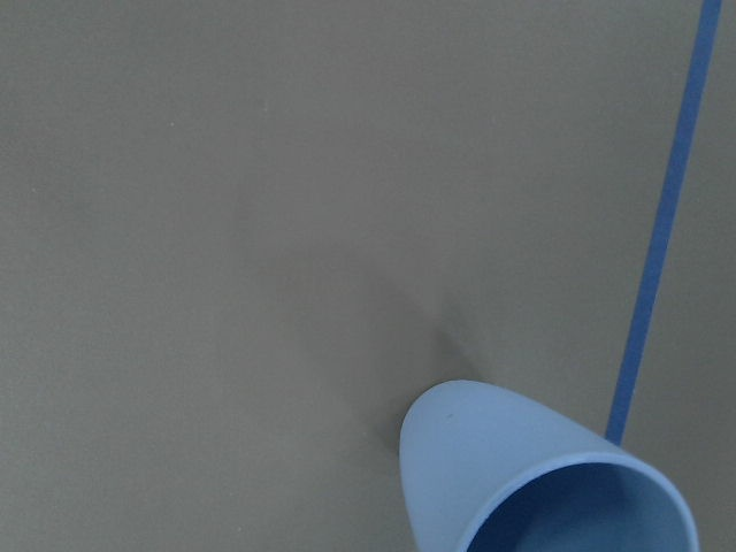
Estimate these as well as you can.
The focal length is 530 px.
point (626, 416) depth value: 268 mm
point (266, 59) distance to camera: 219 mm
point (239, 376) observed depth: 232 mm
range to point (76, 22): 205 mm
